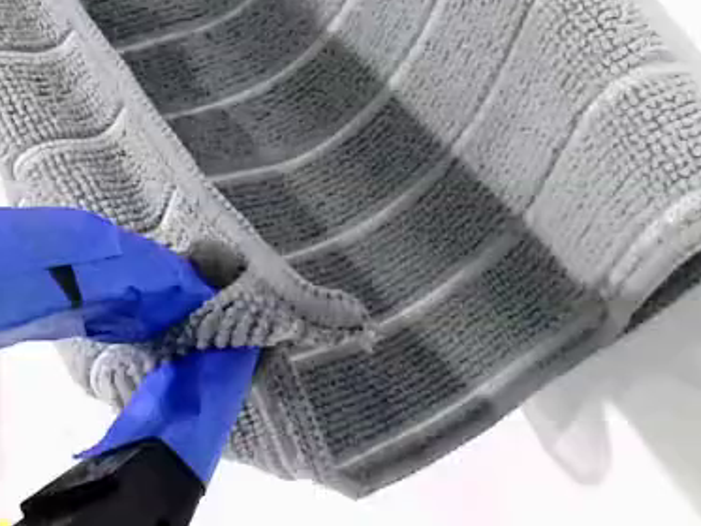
What's the distance from my viewpoint to the point at x=675, y=173? No need to be exact.
Answer:
~0.15 meters
For this image, determine the depth of the point at x=2, y=481. No need to be exact.
Answer:
~0.78 meters
Judging by depth only, is the point at x=581, y=421 nearer to the viewer than the point at x=292, y=515?
Answer:
yes
Depth check: which is nearer the camera, the point at x=683, y=171 or the point at x=284, y=525?
Answer:
the point at x=683, y=171
